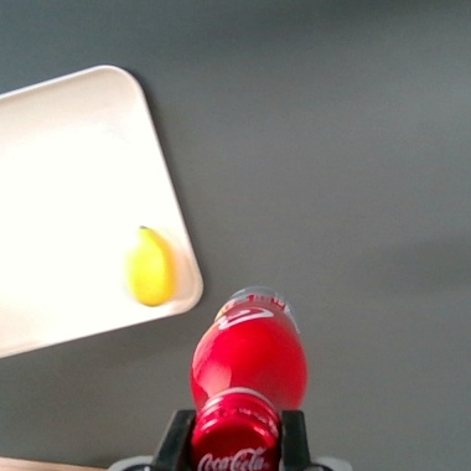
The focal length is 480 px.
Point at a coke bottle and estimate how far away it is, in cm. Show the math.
Pixel: (249, 360)
Edge pixels: (192, 394), (303, 394)
Size in pixels = 303 - 192 = 111 px
True size ≈ 4.2 cm
Distance = focal length × true size / size in pixels = 480 × 4.2 / 111 = 18.2 cm
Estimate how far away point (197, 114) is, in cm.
47.6
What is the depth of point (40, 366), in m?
0.55
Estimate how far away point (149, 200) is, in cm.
49.6
